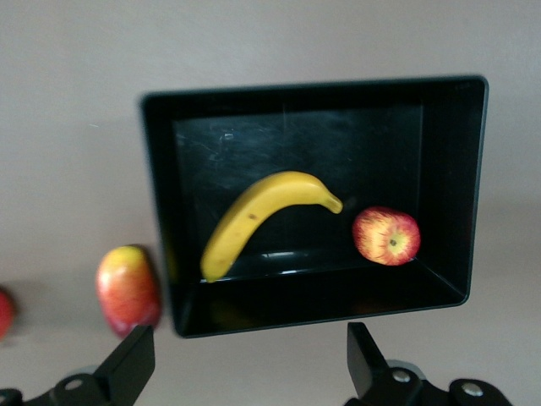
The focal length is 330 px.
<question>How far back from the lens is point (360, 337)?</question>
<answer>Estimated at 0.132 m.</answer>
<question>How far from the camera would you say point (127, 206) is?</question>
<answer>About 0.399 m from the camera.</answer>
<question>For the log: distance between point (249, 270) and point (237, 319)?</question>
<answer>That's roughly 0.091 m.</answer>
<question>Which is closer to where the photo was taken from, point (359, 314) or point (249, 270)?</question>
<answer>Point (359, 314), by the look of it.</answer>
<question>please estimate depth for point (267, 53)</question>
<answer>0.373 m.</answer>
